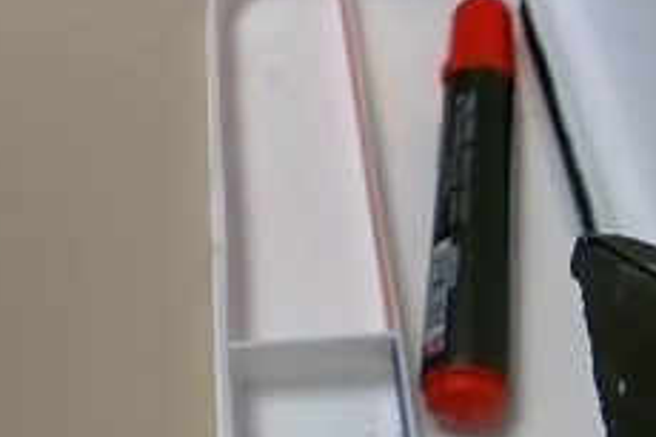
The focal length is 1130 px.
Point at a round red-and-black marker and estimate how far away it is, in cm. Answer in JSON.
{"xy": [463, 378], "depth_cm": 23.1}
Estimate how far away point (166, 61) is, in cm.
32.0
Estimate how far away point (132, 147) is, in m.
0.30
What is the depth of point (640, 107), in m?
0.26
